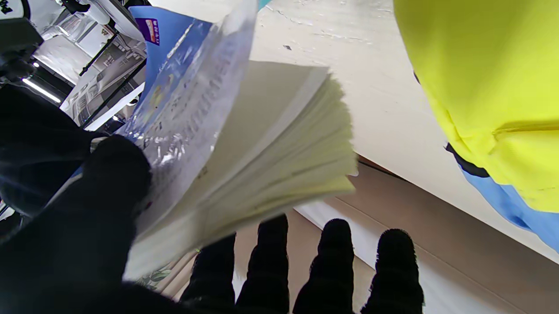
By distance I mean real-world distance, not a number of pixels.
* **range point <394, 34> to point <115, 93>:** 1384 mm
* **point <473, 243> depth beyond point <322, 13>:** 137 mm
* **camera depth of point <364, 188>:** 544 mm
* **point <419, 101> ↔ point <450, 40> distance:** 166 mm
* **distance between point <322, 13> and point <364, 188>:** 381 mm
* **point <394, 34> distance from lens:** 233 mm
